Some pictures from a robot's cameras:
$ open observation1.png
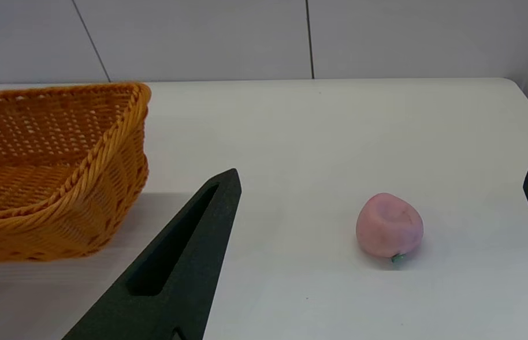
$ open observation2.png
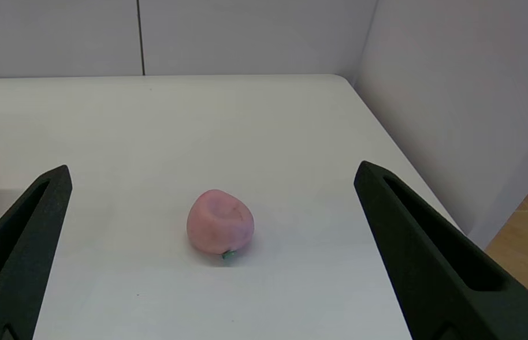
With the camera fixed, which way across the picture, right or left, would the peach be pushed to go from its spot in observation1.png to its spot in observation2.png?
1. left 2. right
1
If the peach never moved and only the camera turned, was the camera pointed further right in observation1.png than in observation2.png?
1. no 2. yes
1
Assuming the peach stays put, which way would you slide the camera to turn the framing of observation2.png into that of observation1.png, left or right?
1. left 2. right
1
